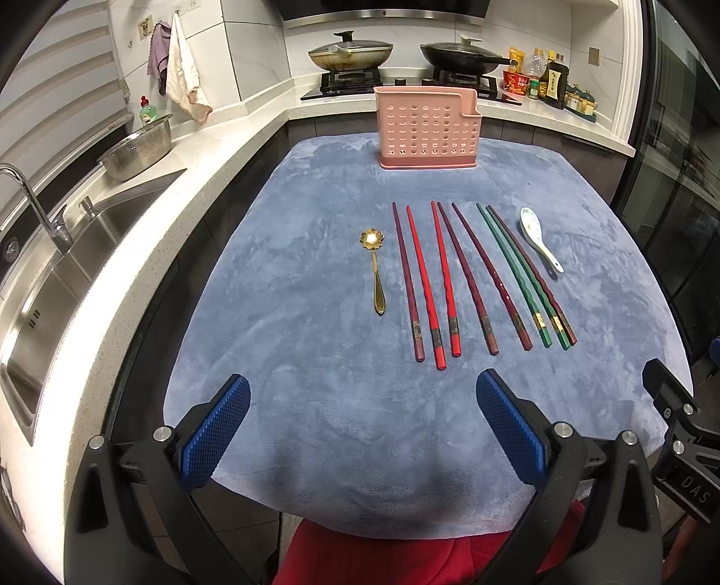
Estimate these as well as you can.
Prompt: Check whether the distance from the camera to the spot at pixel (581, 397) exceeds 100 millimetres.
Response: yes

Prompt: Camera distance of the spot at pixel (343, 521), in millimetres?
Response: about 159 millimetres

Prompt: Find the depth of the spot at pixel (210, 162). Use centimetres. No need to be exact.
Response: about 45 centimetres

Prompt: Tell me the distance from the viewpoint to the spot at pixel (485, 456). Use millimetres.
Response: about 180 millimetres

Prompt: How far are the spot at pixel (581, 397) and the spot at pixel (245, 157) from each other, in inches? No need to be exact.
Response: about 27 inches

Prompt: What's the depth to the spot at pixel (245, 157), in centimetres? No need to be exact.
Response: about 50 centimetres

